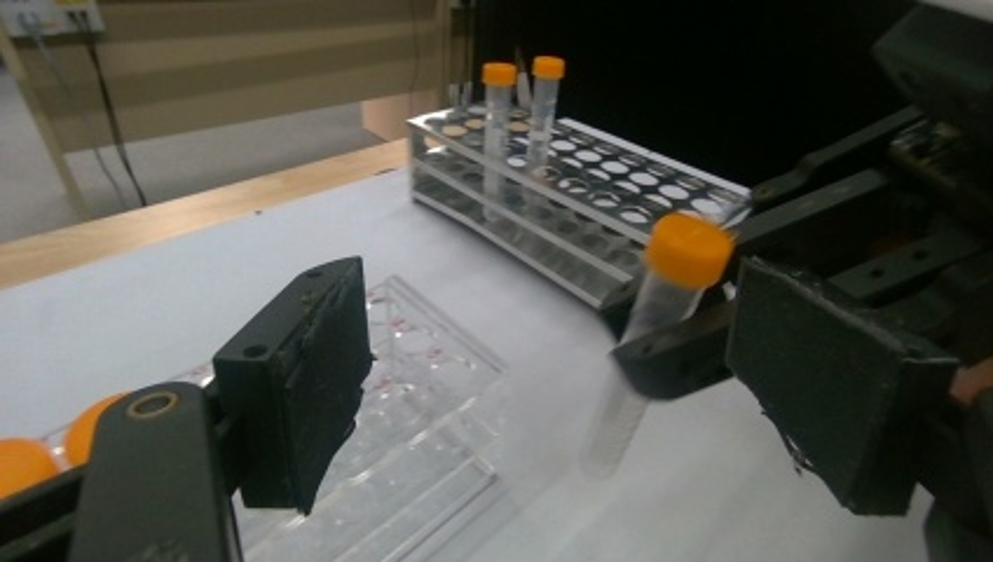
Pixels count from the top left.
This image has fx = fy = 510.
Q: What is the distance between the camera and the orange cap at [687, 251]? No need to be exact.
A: 13 centimetres
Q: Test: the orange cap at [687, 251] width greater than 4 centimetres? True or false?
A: false
